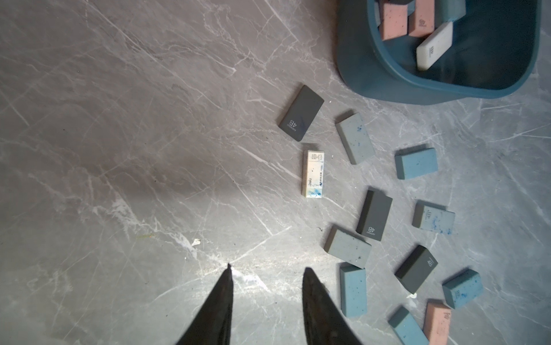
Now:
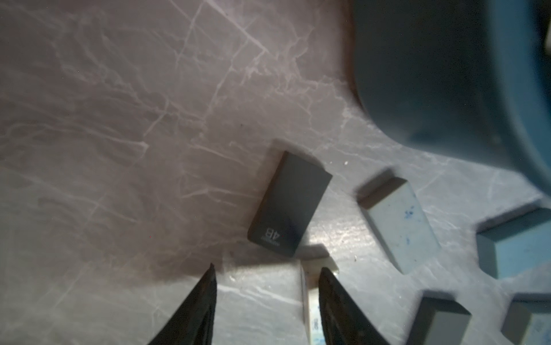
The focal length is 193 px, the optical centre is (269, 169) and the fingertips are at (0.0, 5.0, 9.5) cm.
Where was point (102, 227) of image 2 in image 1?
[201, 107]
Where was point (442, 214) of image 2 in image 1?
[377, 141]
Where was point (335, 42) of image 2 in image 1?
[328, 44]
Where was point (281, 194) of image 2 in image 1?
[298, 105]
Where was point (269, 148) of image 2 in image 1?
[294, 85]
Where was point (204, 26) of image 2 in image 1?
[272, 23]
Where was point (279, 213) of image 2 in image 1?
[297, 114]
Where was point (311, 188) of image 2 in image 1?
[313, 105]
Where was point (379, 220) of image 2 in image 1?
[345, 129]
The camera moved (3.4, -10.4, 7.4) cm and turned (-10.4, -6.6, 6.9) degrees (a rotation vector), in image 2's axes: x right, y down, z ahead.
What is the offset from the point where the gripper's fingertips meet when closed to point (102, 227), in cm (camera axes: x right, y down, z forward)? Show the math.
Same point in image 1: (201, 107)
Lens distortion: small
Corrected for the turn = (201, 107) rotated by (10.4, 6.6, -6.9) degrees = (212, 77)
Parallax in y = 77 - 227 = -150 px
Pixels from centre = 77 - 169 = -92 px
Depth = (focal length × move down - pixels from centre × move ahead) / parallax = (193 × (-10.4) - (-92) × 7.4) / (-150) = (-2007.2 - (-680.8)) / (-150) = -1326.4 / (-150) = 8.8 cm
Right of the camera ≈ -7.6 cm
Down from the camera ≈ 2.5 cm
Offset = (right, down, depth) - fingertips = (-7.6, 2.5, 8.8) - (0.0, 5.0, 9.5) = (-7.6, -2.5, -0.7) cm
Would closing now pinch that exact spot? no
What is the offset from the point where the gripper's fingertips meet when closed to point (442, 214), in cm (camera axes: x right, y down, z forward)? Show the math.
Same point in image 1: (377, 141)
Lens distortion: small
Corrected for the turn = (377, 141) rotated by (10.4, 6.6, -6.9) degrees = (408, 84)
Parallax in y = 84 - 214 = -130 px
Pixels from centre = 84 - 169 = -85 px
Depth = (focal length × move down - pixels from centre × move ahead) / parallax = (193 × (-10.4) - (-85) × 7.4) / (-130) = (-2007.2 - (-629)) / (-130) = -1378.2 / (-130) = 10.6 cm
Right of the camera ≈ 9.5 cm
Down from the camera ≈ 2.3 cm
Offset = (right, down, depth) - fingertips = (9.5, 2.3, 10.6) - (0.0, 5.0, 9.5) = (9.5, -2.7, 1.1) cm
Would closing now pinch that exact spot? no
